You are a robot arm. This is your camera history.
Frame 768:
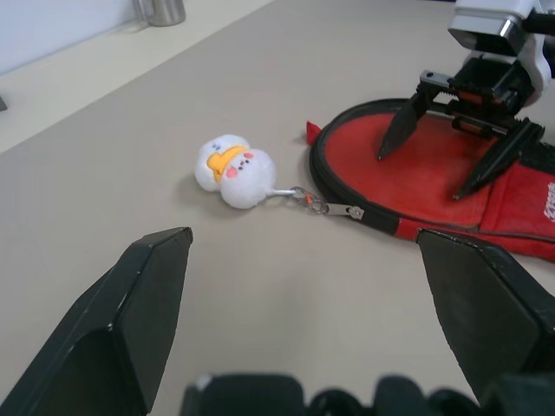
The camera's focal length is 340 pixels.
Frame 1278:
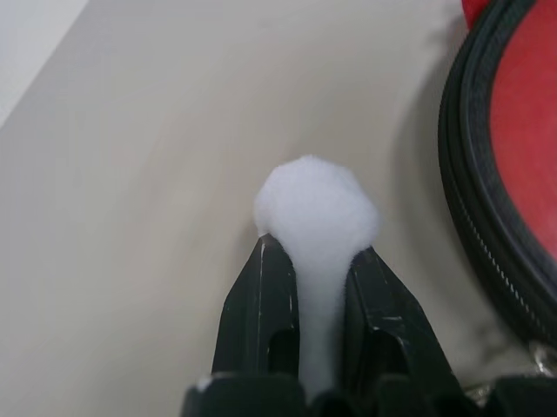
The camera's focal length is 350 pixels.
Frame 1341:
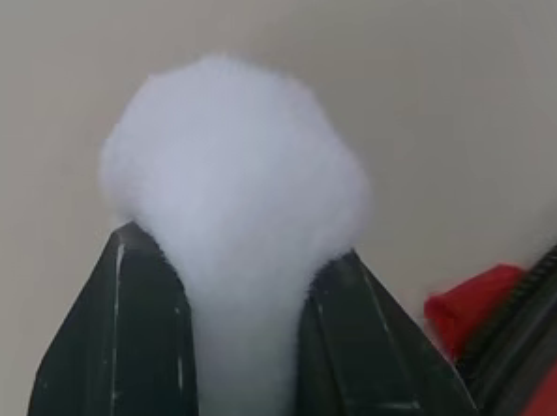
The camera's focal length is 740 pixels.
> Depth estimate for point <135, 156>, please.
84 mm.
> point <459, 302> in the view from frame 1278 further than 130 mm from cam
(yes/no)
No.
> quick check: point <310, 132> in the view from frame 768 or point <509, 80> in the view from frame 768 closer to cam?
Point <509, 80> in the view from frame 768.
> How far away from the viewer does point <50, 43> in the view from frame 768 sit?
531 mm.
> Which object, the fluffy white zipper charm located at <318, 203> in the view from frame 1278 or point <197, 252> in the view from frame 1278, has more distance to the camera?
Point <197, 252> in the view from frame 1278.
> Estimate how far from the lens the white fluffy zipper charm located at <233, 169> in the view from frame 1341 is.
77 mm.
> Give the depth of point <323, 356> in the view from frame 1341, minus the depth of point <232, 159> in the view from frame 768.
-193 mm.
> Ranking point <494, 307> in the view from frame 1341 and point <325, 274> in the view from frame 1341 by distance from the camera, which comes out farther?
Point <494, 307> in the view from frame 1341.
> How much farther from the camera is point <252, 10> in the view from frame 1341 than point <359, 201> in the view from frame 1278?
114 mm.
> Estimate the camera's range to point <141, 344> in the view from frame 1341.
63 mm.
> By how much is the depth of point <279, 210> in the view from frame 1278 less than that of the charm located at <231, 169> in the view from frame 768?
175 mm.
